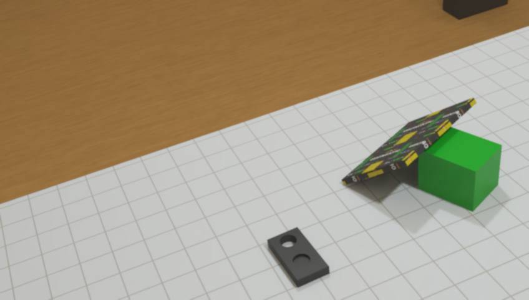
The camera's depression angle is 36°.
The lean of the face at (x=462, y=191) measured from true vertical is 0°.
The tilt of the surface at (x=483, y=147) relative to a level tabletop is 0°.
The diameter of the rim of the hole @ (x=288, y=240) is 0.7 inches.
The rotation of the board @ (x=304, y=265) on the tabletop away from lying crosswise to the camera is 64°.
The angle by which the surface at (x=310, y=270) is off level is 1°.
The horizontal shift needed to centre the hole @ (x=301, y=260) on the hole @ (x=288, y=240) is 1.3 inches.
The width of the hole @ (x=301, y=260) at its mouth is 0.7 inches.
